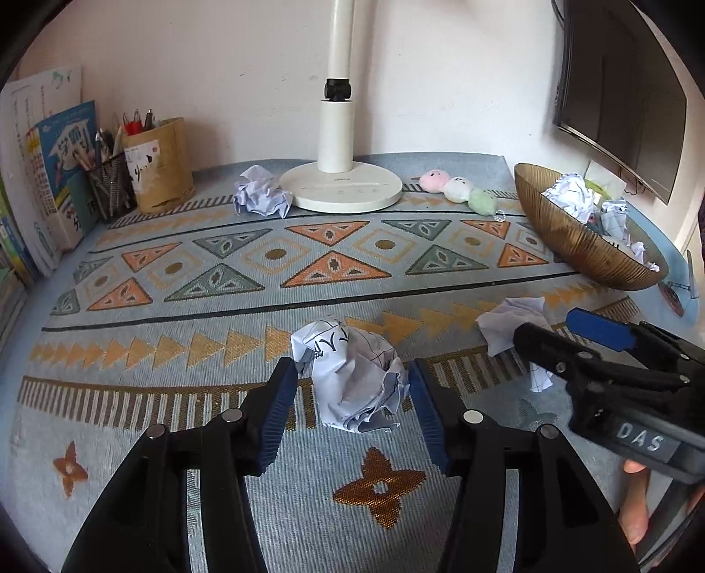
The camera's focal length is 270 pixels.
estimated depth of the spot at (223, 105) (inches): 11.5
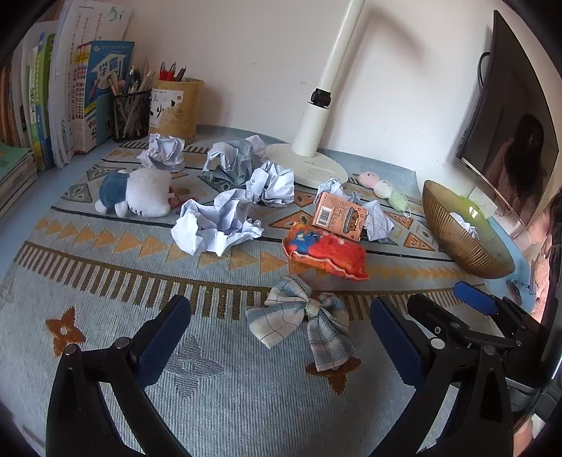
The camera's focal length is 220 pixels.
estimated depth of the spot at (254, 90) (inches): 13.9
